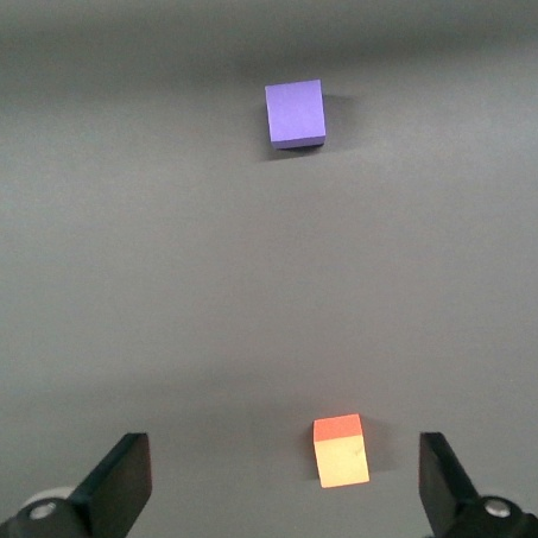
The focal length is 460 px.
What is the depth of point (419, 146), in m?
0.565
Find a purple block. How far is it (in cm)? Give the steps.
Position in the image: (293, 103)
Endpoints: (292, 83), (299, 146)
Span in pixels = sqrt((299 - 292)**2 + (146 - 83)**2) = 63 px
Actual span ~ 6.8 cm
Depth = focal length * actual span / span in pixels = 460 * 6.8 / 63 = 49.7 cm
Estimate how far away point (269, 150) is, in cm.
57.0
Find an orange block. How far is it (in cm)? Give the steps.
Position in the image: (339, 436)
Endpoints: (334, 416), (345, 484)
Span in pixels = sqrt((345 - 334)**2 + (484 - 416)**2) = 69 px
Actual span ~ 8.5 cm
Depth = focal length * actual span / span in pixels = 460 * 8.5 / 69 = 56.7 cm
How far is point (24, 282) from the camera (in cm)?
60.3
